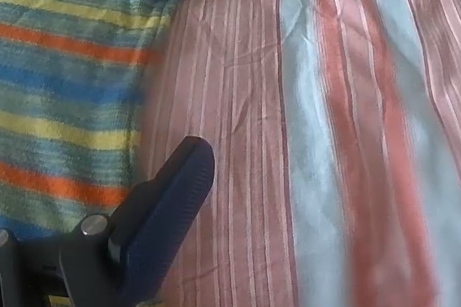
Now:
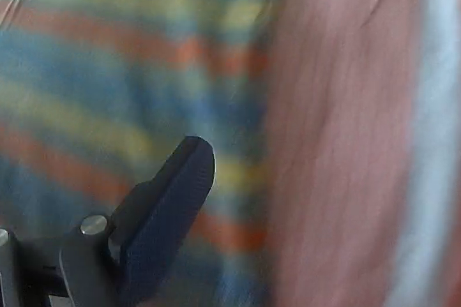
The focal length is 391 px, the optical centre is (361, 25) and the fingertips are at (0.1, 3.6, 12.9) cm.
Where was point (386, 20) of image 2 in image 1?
[256, 123]
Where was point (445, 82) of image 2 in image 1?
[322, 186]
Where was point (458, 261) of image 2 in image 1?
out of view
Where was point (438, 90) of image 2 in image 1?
[316, 195]
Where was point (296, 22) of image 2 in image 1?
[164, 131]
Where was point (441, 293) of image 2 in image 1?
out of view
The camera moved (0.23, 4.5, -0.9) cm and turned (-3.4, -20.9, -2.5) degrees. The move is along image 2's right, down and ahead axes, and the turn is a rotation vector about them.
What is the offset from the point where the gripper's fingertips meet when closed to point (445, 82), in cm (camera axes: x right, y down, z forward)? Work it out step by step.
In image 1: (322, 186)
Lens distortion: too large to triangulate
Depth ≈ 20.6 cm
Right of the camera = (x - centre x) × depth / focal length = (445 - 361) × 20.6 / 391 = 4.4 cm
Down from the camera = (y - centre y) × depth / focal length = (82 - 25) × 20.6 / 391 = 3.0 cm
Offset = (right, down, depth) - fingertips = (4.4, 3.0, 20.6) - (0.1, 3.6, 12.9) = (4.3, -0.6, 7.7) cm
Between the fingers? no
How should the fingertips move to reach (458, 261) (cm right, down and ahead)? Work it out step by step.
In image 1: out of view, so can't triangulate
Depth ≈ 15.7 cm
Right of the camera ≈ 4.6 cm
Down from the camera ≈ 11.2 cm
Offset = (right, down, depth) - fingertips = (4.6, 11.2, 15.7) - (0.1, 3.6, 12.9) = (4.5, 7.6, 2.8) cm
Between the fingers? no
